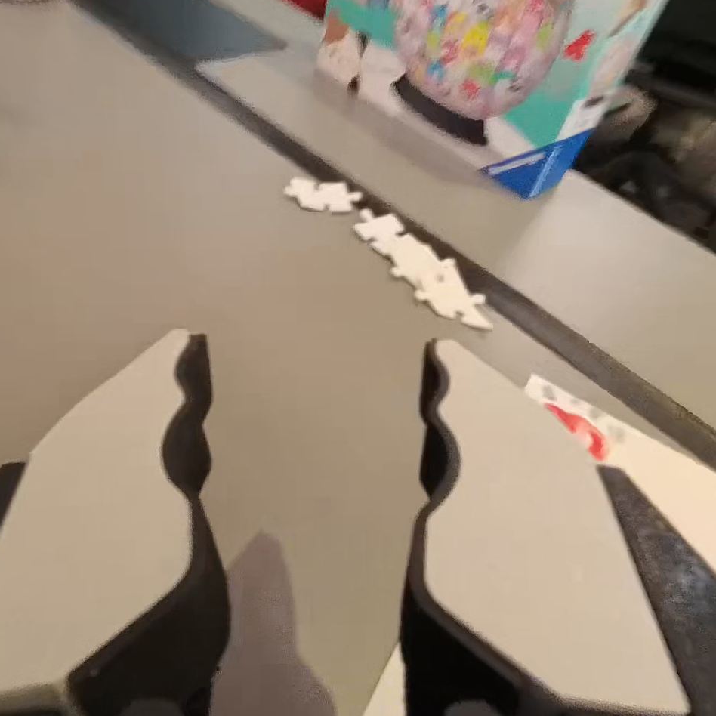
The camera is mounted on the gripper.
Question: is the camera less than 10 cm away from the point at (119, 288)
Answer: No.

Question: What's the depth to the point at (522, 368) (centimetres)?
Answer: 28.6 cm.

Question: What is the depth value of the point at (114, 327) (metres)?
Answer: 0.242 m.

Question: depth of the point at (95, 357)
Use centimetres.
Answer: 22.9 cm.

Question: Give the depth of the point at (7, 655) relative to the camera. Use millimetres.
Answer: 60 mm.

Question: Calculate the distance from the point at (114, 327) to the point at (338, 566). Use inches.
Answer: 5.2 in.

